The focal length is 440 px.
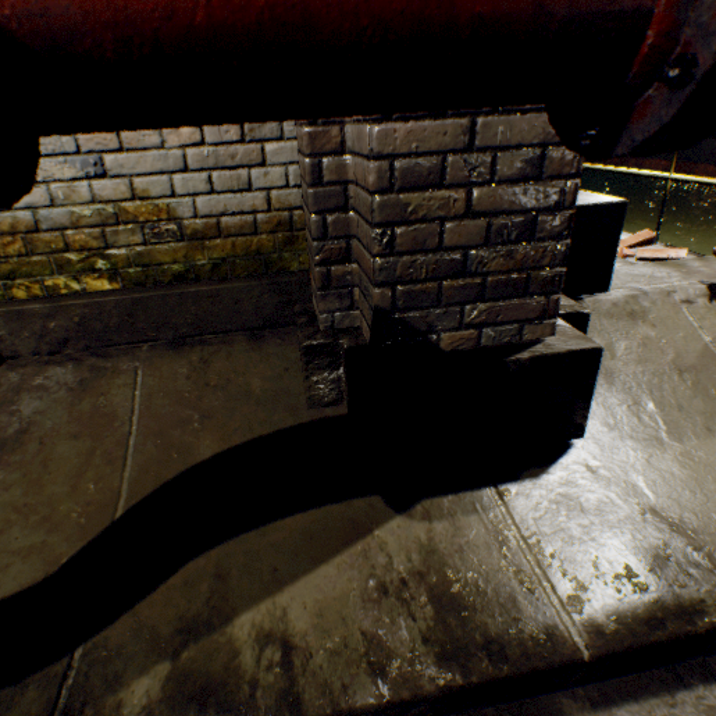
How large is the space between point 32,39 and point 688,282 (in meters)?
2.75

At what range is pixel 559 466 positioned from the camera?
162 centimetres

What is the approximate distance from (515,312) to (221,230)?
49.2 inches

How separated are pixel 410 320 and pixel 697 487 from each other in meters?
1.12

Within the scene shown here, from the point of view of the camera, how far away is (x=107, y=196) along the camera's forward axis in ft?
5.72

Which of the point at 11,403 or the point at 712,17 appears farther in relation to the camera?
the point at 11,403

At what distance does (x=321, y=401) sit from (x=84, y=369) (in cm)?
100

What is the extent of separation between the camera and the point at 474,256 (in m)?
1.41

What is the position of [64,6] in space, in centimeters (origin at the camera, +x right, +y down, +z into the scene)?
(-31, -37, 44)

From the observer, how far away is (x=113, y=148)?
1667 millimetres

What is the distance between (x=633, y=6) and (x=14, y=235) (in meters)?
2.12

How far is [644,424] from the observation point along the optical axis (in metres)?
1.77

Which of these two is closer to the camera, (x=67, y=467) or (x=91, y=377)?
(x=67, y=467)

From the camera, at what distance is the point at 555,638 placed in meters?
1.16

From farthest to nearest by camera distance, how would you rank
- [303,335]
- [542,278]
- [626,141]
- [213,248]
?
1. [213,248]
2. [303,335]
3. [542,278]
4. [626,141]

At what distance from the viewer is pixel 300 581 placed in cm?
130

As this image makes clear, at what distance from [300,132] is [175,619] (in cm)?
152

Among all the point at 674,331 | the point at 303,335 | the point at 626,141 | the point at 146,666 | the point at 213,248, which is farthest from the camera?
the point at 674,331

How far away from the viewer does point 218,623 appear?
1.21m

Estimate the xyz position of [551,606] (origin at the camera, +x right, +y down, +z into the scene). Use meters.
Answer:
(0.51, 0.66, 1.23)

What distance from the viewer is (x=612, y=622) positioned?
120 centimetres

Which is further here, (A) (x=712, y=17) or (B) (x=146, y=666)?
(B) (x=146, y=666)

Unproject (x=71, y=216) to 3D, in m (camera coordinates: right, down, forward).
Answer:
(-1.17, -0.58, 1.75)
